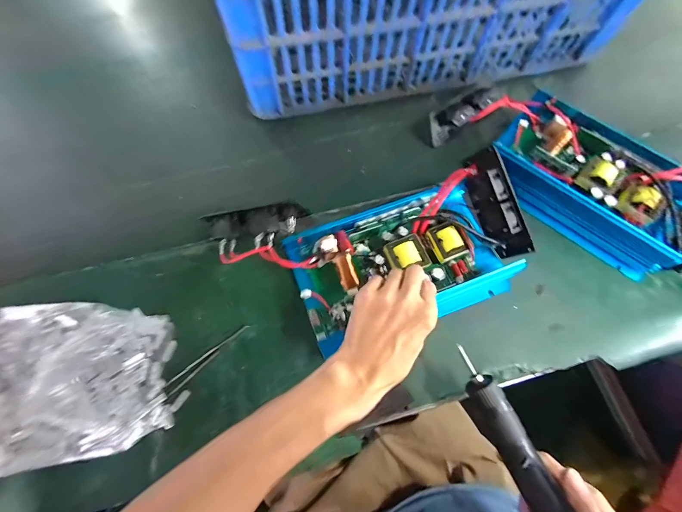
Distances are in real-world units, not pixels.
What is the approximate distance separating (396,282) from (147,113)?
3.996 ft

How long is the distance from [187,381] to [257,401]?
0.289ft

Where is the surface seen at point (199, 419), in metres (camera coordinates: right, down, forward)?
(-0.166, 0.191, 0.360)

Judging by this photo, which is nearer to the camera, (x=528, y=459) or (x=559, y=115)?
(x=528, y=459)

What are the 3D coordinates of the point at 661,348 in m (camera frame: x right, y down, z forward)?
(0.406, 0.117, 0.389)

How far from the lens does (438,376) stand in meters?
0.379

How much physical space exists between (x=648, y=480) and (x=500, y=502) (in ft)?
2.639

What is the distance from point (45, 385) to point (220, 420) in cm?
17.1

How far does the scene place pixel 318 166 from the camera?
0.541m

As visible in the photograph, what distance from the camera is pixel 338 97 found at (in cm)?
52.2

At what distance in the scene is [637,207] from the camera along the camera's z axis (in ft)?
1.326

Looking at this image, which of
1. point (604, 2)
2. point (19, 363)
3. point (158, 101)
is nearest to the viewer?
point (19, 363)

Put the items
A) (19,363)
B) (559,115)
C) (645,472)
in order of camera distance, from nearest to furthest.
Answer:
1. (19,363)
2. (559,115)
3. (645,472)

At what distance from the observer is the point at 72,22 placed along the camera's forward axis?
34.58 inches

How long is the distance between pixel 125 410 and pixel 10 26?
1115 mm

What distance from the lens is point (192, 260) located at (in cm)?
42.3

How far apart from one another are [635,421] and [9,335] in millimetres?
1380

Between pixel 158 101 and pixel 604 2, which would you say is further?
pixel 158 101

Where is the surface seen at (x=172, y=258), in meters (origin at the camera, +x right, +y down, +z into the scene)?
(-0.231, 0.003, 0.422)

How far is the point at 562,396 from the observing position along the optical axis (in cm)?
99.0

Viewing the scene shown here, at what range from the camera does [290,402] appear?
0.877ft

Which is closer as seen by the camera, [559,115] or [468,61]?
[559,115]

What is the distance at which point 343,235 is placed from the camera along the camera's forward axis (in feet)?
1.292
